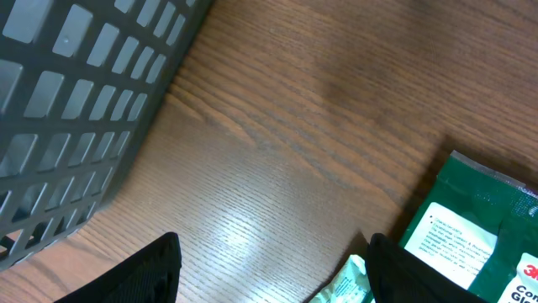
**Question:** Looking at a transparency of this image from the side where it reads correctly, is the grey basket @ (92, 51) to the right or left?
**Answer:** left

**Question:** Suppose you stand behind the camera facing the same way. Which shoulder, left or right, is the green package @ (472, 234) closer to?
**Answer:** right

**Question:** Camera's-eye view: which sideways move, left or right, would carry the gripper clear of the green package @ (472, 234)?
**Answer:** left

